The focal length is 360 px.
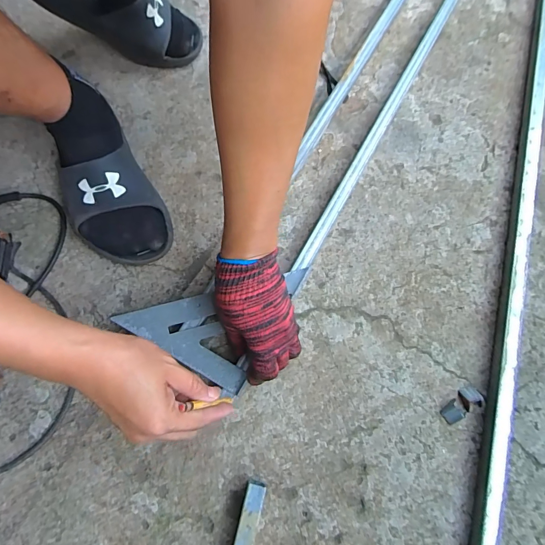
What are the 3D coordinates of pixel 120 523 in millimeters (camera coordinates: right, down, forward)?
(-165, 272, 393)

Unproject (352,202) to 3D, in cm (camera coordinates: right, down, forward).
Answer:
(11.6, -10.1, 52.7)

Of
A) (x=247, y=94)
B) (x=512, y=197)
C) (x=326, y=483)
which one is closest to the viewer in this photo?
(x=247, y=94)

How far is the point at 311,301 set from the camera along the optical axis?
481 millimetres

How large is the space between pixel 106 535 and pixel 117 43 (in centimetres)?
68.1

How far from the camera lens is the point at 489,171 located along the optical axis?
553 mm

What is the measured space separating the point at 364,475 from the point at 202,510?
185mm

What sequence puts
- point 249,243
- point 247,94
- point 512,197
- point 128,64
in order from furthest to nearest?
point 128,64 → point 512,197 → point 249,243 → point 247,94

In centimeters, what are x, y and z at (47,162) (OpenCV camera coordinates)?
(-33.2, -16.3, 53.6)

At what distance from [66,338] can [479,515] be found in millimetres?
457

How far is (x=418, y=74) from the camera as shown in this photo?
608mm

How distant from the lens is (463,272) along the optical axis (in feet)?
1.634

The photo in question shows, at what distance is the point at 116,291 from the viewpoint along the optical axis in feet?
1.573

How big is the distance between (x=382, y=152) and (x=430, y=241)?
156mm

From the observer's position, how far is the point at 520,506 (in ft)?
1.336

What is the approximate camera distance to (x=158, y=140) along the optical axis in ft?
1.826

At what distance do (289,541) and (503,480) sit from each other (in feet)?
0.800

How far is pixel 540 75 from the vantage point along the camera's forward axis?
1.915 ft

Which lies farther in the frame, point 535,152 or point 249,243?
point 535,152

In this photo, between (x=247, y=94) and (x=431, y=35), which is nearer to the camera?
(x=247, y=94)

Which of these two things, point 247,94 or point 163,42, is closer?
point 247,94

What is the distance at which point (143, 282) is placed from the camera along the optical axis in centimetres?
48.4

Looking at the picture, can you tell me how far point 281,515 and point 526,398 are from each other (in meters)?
0.324
